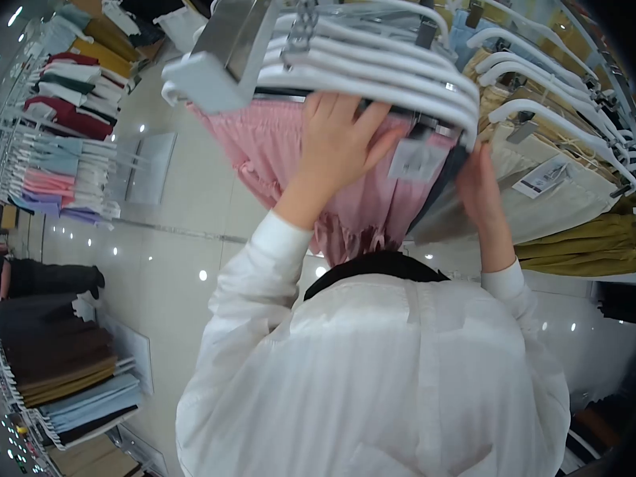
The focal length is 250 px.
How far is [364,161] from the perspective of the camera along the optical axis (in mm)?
230

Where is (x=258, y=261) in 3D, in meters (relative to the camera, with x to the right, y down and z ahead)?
(-0.074, 0.029, 0.299)

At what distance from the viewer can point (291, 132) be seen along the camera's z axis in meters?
0.276

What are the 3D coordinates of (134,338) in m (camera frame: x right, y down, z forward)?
(-1.631, 0.890, 1.591)

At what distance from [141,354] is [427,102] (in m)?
2.394

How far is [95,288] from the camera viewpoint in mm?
1874

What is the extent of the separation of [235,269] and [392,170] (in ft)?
0.814

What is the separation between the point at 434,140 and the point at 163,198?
6.781ft

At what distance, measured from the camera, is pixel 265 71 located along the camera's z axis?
167mm

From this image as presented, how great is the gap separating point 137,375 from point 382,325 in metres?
2.360

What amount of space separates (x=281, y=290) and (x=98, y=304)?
286.8cm

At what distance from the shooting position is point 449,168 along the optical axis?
0.284 m

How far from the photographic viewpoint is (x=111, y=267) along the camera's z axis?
1904mm

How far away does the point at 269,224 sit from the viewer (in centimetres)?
29.7

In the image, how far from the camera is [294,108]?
24.1cm

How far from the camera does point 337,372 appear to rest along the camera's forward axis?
0.564 feet

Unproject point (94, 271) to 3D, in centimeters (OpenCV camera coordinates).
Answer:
(-255.3, 34.9, 189.9)
